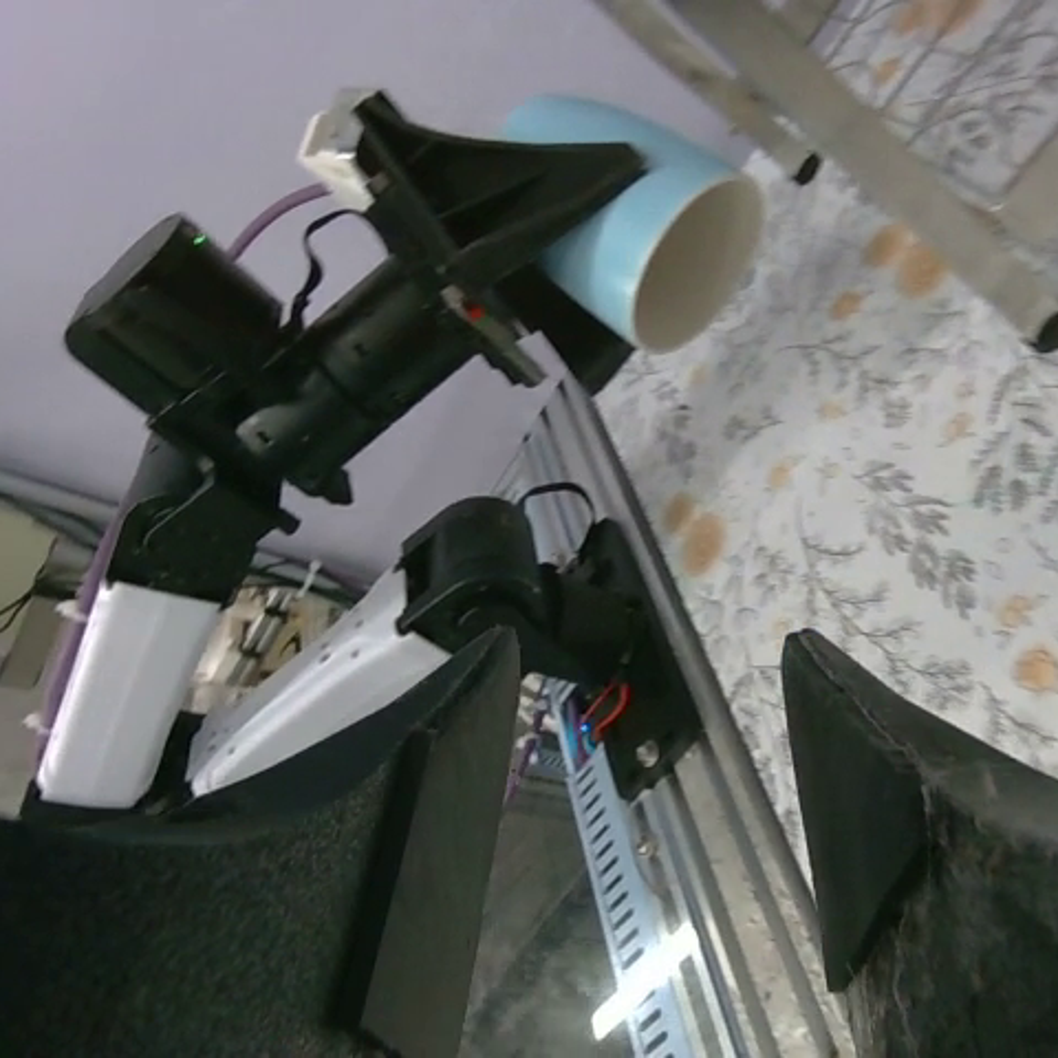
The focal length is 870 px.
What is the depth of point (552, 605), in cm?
49.1
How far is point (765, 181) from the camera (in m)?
0.616
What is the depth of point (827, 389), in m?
0.487
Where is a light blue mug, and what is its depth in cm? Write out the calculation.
Location: (704, 236)
Edge pixels: (565, 289), (669, 134)
Apparent span = √((669 − 565)² + (289 − 134)²) = 187 px
Actual span ≈ 7.2 cm
Depth = focal length × actual span ÷ apparent span = 870 × 7.2 ÷ 187 = 33.5 cm
